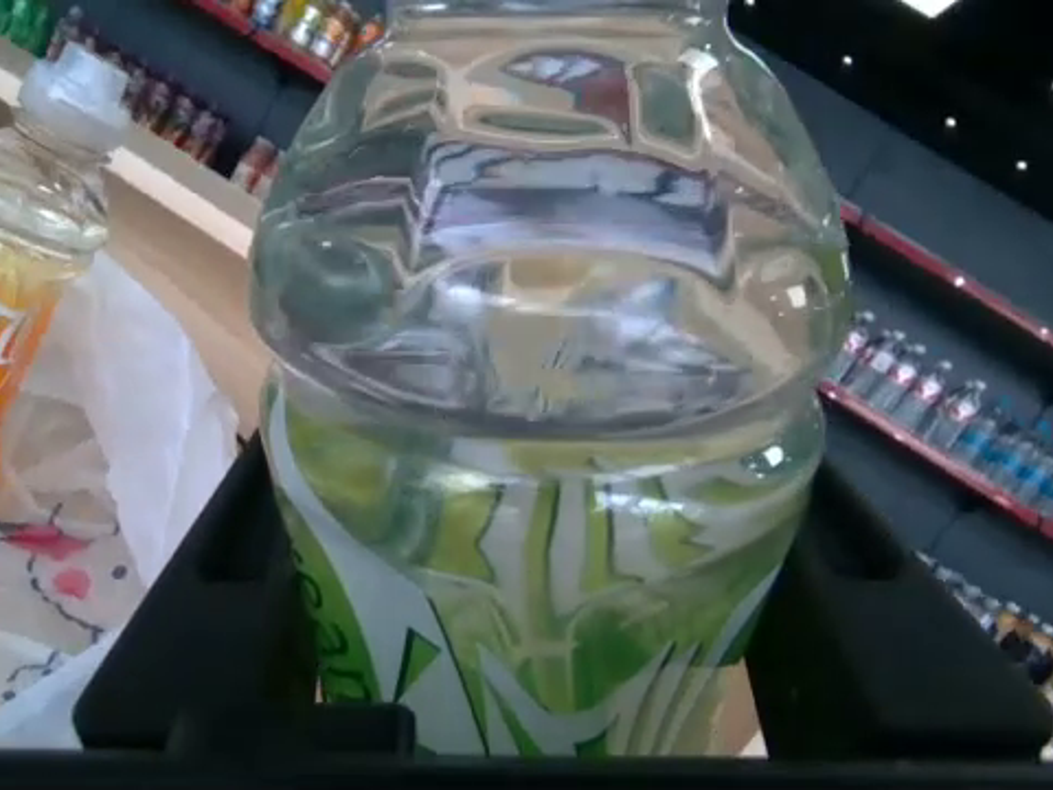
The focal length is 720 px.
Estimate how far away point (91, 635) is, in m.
0.332
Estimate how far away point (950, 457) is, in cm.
174.5
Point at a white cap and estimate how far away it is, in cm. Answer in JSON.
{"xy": [73, 88], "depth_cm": 28.3}
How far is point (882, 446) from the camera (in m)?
1.830
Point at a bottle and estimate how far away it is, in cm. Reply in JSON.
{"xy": [12, 240], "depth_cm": 28.3}
